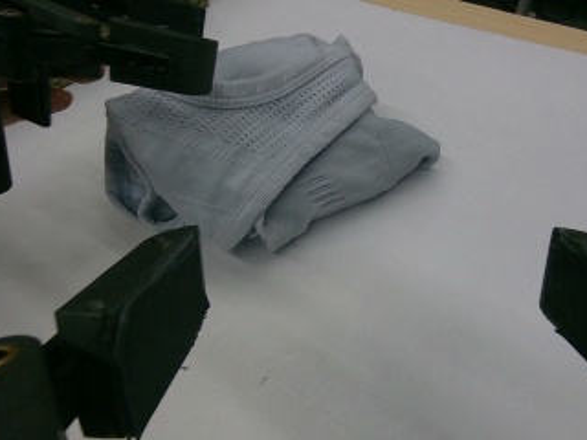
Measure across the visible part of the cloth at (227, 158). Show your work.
Actual size ≈ 17.3 cm
Edge pixels: (118, 207), (373, 95)
Apparent size = sqrt((373 - 118)^2 + (207 - 95)^2) = 279 px
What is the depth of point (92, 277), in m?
0.236
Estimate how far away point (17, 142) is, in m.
0.309
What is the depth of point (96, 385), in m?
0.061
